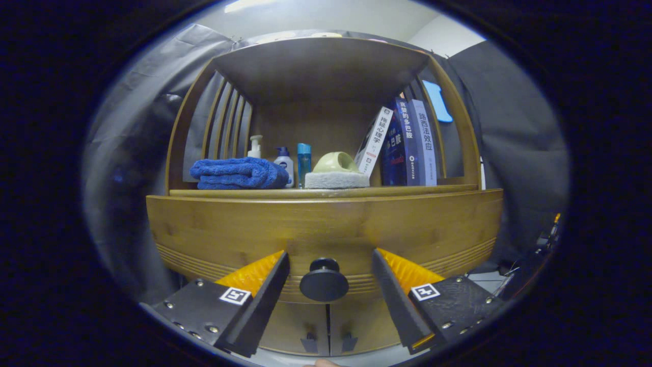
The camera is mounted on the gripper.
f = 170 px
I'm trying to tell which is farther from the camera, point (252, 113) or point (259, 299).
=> point (252, 113)
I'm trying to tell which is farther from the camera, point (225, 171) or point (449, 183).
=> point (449, 183)
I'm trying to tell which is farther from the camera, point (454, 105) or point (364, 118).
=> point (364, 118)
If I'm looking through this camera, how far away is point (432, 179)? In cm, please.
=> 34
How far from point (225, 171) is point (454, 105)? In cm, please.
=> 46
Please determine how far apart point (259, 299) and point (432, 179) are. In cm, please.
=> 40
